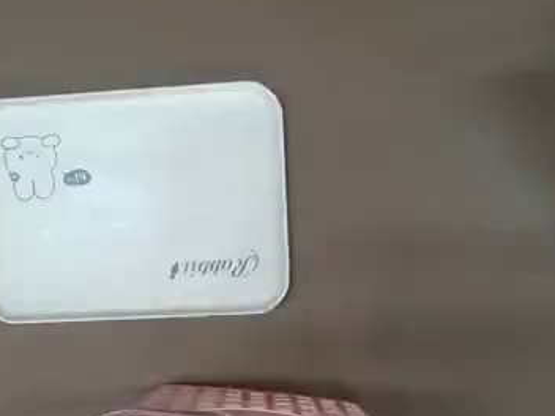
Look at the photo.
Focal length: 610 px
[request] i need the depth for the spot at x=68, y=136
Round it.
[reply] 0.60m.
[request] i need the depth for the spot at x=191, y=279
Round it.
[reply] 0.60m.
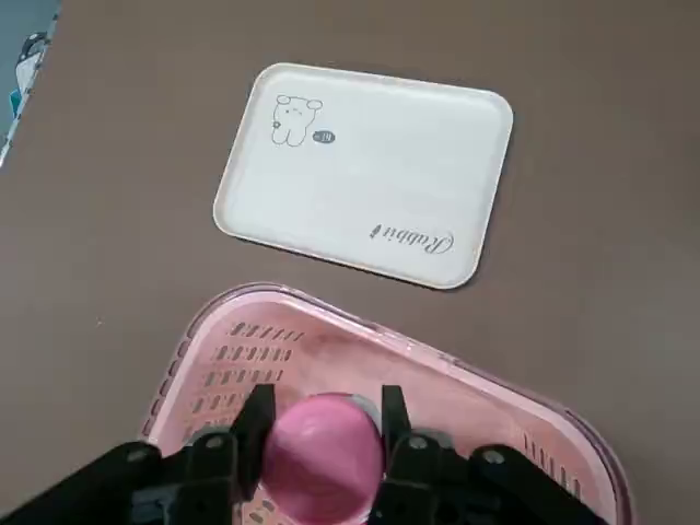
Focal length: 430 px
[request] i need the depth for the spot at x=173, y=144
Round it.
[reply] 0.54m.
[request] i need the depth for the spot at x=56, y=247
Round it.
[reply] 0.55m.
